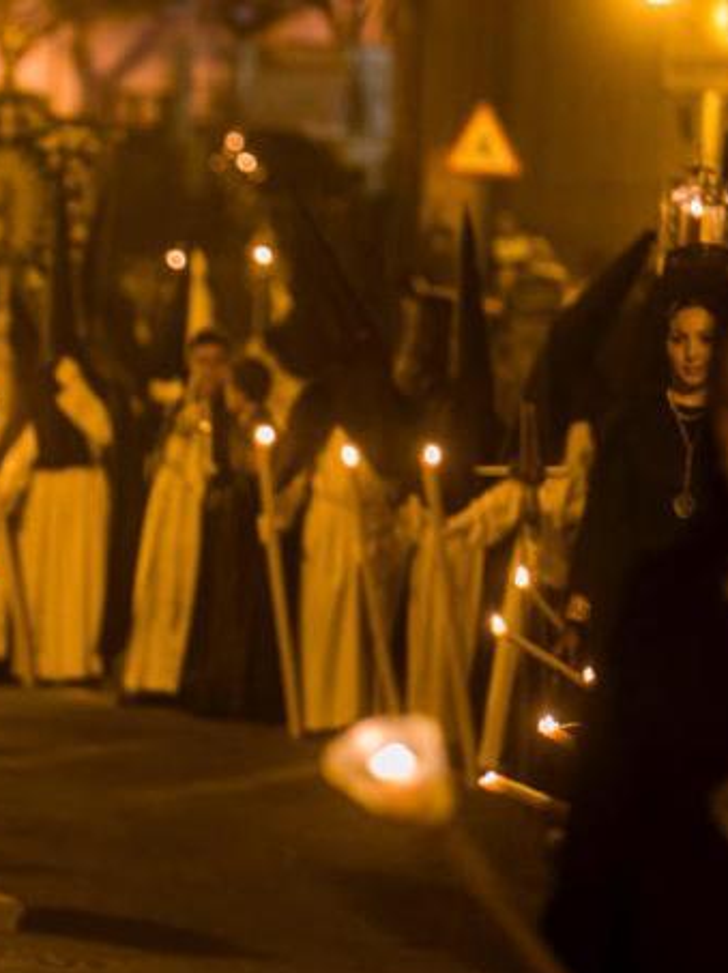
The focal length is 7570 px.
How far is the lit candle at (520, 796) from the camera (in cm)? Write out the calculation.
Opposite edges: (478, 776), (567, 810)
Real size ~ 18.8 cm
Size in the image = sqrt((567 - 478)**2 + (810 - 776)**2) = 95 px
Depth = focal length * real size / size in the image = 7570 * 18.8 / 95 = 1498.1 cm
